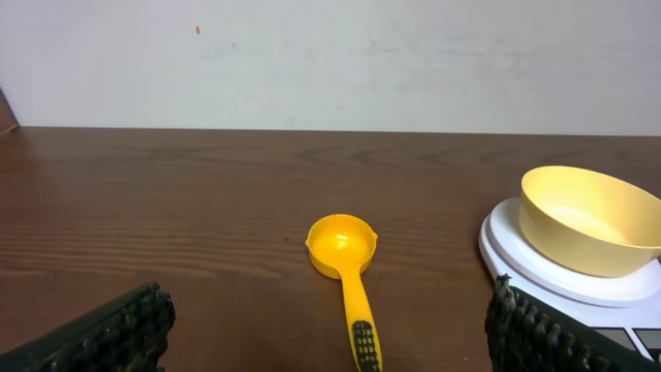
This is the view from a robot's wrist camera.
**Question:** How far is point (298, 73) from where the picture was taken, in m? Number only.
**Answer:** 0.559

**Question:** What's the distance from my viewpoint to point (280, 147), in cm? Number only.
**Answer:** 54.3

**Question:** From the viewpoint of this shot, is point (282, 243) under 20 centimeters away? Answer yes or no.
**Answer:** no

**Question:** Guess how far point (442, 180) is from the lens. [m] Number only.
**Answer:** 0.472

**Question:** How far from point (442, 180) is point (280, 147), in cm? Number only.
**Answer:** 25.5

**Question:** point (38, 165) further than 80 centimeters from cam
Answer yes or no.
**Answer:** no

